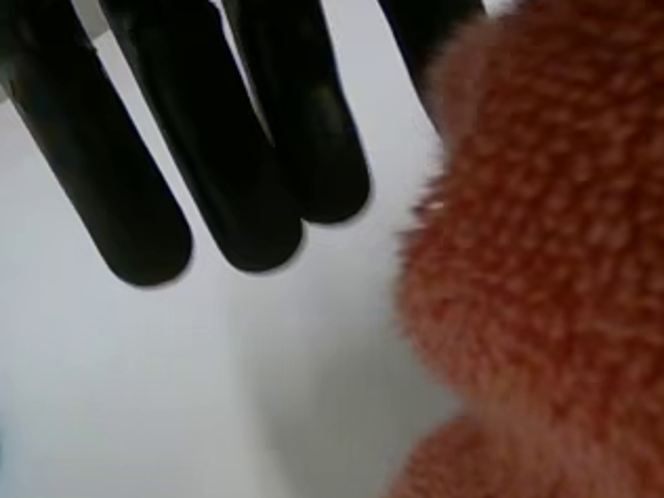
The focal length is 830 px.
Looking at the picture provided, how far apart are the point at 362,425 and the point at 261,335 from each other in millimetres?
58

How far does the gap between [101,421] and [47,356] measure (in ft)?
0.20

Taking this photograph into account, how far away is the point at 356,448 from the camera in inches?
7.50

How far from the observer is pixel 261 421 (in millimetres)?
215

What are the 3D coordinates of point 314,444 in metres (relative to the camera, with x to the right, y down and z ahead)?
(-0.004, 0.047, 0.199)

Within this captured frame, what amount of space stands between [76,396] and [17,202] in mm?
200

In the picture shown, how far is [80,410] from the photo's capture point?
10.44 inches

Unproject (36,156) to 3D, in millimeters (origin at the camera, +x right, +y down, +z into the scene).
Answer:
(-169, -53, 486)

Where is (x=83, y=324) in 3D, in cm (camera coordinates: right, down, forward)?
(-9.1, 2.8, 30.6)

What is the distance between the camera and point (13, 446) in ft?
0.89

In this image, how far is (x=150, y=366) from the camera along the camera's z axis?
26.2 centimetres

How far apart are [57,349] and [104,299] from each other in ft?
0.08

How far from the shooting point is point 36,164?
1.559 ft

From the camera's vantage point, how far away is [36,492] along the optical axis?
24.7cm

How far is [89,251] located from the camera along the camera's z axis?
34.9cm

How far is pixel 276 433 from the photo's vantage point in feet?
0.69

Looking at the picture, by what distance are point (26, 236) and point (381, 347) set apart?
0.25 metres
